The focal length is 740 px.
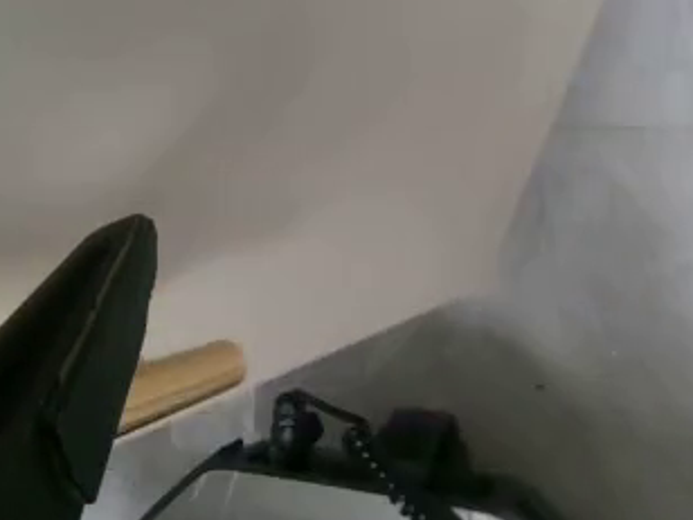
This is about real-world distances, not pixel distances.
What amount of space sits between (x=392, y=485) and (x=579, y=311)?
27.1cm

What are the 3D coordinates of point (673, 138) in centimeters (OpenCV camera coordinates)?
(28.6, -10.6, 62.5)

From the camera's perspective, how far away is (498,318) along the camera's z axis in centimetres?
68.7

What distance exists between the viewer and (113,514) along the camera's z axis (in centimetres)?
86.5

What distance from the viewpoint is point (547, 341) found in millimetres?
668

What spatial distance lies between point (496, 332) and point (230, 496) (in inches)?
11.40

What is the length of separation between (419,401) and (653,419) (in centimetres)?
21.7

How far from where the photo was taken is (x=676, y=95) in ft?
2.053

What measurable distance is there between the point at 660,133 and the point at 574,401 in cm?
25.0

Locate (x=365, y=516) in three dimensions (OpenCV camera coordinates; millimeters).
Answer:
(13, 172, 492)

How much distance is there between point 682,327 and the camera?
61.9 centimetres

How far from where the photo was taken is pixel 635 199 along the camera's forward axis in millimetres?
636

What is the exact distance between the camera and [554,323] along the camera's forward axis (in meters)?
0.665

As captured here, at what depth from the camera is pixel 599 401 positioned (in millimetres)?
649

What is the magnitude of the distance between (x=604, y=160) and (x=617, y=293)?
4.71 inches

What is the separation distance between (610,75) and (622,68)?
0.011 m

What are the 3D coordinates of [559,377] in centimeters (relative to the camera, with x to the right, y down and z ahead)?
(19.5, 10.7, 66.3)

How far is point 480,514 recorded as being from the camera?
1.534 feet
